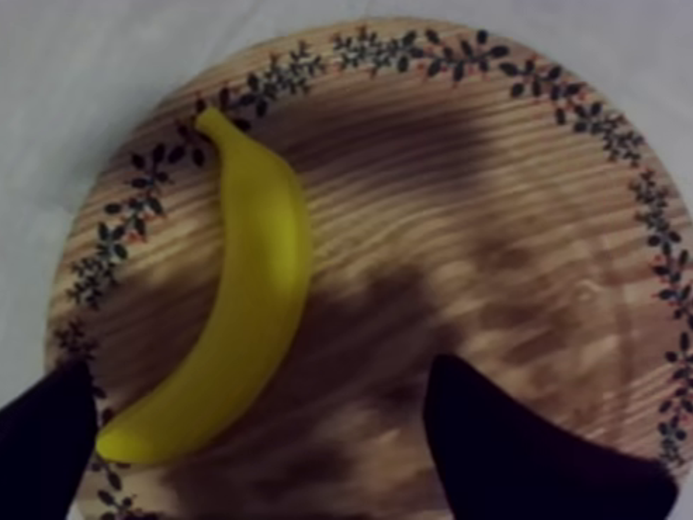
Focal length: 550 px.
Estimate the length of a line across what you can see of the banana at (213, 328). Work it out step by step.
Real size ≈ 12.4 cm
Edges: (173, 458), (270, 151)
Apparent size = √((270 - 173)² + (458 - 151)²) = 322 px
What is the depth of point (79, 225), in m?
0.222
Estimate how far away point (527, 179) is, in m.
0.212
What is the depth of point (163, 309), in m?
0.222
